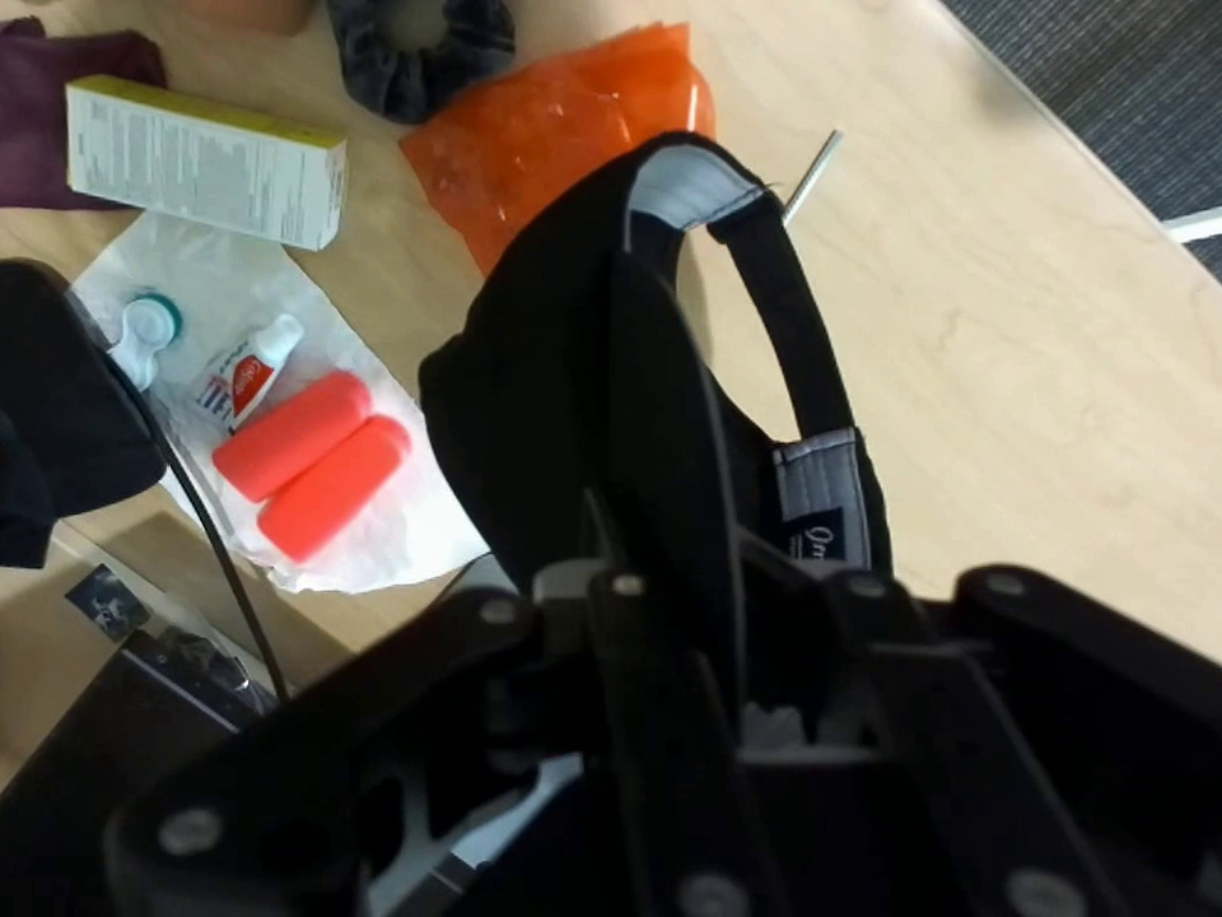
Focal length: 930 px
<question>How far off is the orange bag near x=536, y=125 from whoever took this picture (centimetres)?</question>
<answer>42 cm</answer>
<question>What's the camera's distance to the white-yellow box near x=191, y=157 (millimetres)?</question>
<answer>452 mm</answer>
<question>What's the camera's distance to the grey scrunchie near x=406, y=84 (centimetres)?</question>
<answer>43 cm</answer>
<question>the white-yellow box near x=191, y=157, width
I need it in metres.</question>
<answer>0.06 m</answer>
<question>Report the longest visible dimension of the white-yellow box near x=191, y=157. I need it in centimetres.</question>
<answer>14 cm</answer>
